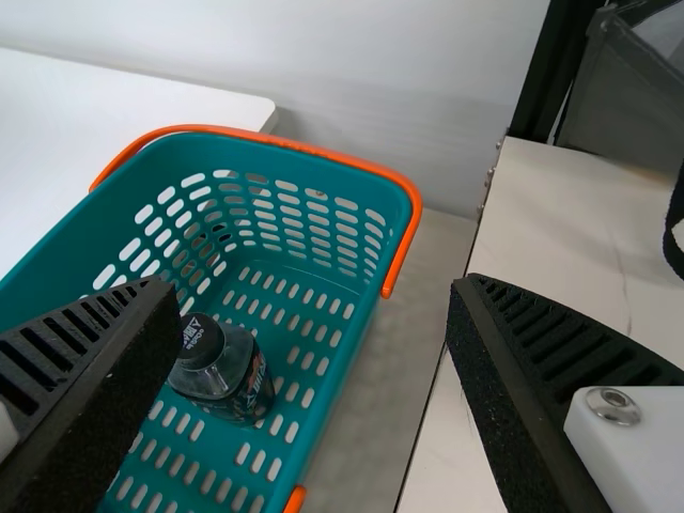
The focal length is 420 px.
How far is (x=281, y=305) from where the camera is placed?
1.644ft

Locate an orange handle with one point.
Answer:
(290, 145)

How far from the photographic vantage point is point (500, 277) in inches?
13.68

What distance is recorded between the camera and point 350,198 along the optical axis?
0.398m

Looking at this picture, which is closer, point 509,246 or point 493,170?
point 509,246

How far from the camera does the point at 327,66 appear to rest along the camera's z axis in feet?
2.154

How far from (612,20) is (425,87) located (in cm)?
41.0

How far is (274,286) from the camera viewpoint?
20.33 inches

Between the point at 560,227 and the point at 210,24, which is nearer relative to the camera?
the point at 560,227

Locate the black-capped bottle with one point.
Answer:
(237, 387)

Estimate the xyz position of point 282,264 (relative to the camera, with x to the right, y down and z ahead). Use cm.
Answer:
(-7.6, 1.9, 53.2)

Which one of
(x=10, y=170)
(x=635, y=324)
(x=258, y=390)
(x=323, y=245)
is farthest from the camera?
(x=10, y=170)

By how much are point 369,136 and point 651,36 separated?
0.500 m

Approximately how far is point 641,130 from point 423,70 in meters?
0.355

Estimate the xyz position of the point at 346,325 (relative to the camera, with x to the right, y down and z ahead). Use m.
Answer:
(0.005, 0.087, 0.481)

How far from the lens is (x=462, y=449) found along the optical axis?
0.908 ft

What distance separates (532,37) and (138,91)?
64.0cm

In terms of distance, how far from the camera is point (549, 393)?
0.248 feet

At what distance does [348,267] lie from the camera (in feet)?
1.573
